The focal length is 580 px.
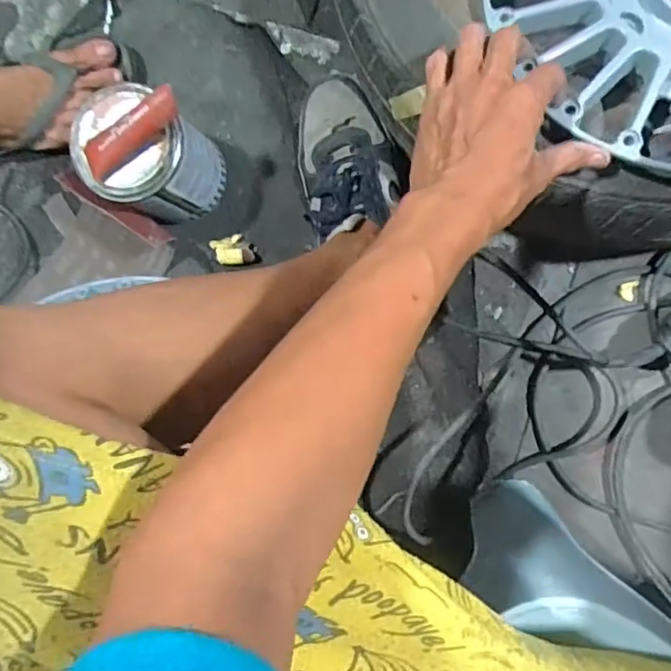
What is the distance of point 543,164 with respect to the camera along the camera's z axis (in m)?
0.380

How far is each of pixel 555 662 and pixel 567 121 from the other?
0.345 metres

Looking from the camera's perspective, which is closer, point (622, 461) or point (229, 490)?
point (229, 490)

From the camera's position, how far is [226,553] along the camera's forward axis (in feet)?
0.643

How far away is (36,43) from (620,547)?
841mm

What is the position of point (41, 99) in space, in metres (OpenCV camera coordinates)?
(-0.310, -0.249, 0.613)

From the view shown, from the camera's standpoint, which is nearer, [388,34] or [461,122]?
[461,122]

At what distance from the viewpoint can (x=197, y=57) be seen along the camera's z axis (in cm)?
64.1

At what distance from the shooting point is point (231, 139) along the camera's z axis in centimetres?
64.1

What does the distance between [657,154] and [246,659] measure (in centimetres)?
42.0

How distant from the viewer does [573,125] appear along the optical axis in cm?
40.9

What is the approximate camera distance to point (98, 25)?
2.124 ft

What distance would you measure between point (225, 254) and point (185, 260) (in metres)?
0.045

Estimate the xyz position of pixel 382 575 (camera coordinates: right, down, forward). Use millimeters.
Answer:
(24, 122, 296)

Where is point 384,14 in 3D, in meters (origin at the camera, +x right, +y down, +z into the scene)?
(0.037, -0.246, 0.445)

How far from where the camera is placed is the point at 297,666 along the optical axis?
10.03 inches

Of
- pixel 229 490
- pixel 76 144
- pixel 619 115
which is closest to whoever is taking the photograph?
pixel 229 490

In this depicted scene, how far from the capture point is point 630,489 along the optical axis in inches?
23.46

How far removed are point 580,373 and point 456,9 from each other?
363 mm

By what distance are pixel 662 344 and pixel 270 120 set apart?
18.00 inches

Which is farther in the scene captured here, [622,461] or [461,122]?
[622,461]

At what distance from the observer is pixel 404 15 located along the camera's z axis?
1.454ft

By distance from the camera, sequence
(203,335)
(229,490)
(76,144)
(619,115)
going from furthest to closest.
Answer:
(76,144) → (619,115) → (203,335) → (229,490)
